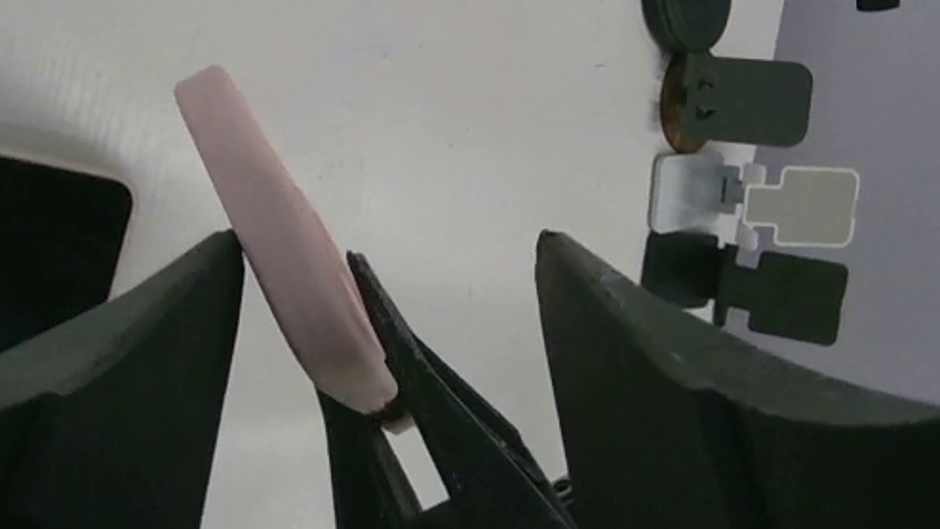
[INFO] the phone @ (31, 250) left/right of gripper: Left
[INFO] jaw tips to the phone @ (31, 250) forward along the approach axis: 3 inches
